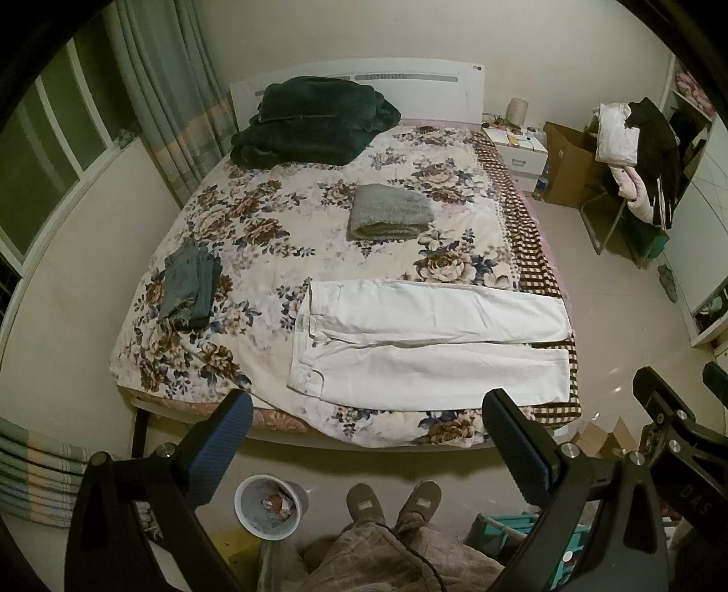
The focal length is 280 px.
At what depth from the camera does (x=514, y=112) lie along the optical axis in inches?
57.71

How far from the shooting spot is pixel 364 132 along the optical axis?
1366 mm

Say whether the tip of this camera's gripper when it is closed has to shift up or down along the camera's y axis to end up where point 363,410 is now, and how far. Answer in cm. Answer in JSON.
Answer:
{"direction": "down", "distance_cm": 23.4}

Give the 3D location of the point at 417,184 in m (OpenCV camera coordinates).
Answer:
(0.228, -0.532, 1.129)

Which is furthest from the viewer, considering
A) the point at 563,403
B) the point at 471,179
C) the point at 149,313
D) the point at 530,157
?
the point at 530,157

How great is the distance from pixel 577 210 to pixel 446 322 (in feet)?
6.505

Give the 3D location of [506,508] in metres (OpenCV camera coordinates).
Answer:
(0.579, 0.829, 0.815)

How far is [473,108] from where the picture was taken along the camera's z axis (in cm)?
148.3

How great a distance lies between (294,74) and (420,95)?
88.0cm

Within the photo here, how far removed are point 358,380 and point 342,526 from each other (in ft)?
2.217

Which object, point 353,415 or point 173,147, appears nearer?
point 353,415

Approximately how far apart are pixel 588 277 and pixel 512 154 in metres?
0.960

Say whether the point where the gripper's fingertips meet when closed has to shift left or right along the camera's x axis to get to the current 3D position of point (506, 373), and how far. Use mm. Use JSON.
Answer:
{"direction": "right", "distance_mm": 389}

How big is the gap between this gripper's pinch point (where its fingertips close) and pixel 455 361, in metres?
0.630

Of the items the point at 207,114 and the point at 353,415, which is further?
the point at 207,114

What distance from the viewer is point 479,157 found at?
1.256 m

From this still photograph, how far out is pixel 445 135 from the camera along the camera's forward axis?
4.609ft

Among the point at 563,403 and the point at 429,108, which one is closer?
the point at 563,403

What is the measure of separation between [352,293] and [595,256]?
1825 millimetres

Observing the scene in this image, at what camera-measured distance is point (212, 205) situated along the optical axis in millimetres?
1168

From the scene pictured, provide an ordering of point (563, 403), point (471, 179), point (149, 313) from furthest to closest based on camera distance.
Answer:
point (471, 179) → point (149, 313) → point (563, 403)

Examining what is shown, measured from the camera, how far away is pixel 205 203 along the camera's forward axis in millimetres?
1186

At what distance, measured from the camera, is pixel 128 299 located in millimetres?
1098

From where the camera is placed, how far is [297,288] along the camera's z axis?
872mm

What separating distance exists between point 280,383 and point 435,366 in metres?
0.422

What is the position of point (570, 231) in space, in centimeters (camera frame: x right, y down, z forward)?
(151.1, -54.6, 159.5)

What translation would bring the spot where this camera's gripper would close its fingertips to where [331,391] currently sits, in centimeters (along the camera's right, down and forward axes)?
(-8.8, 18.9, 57.3)
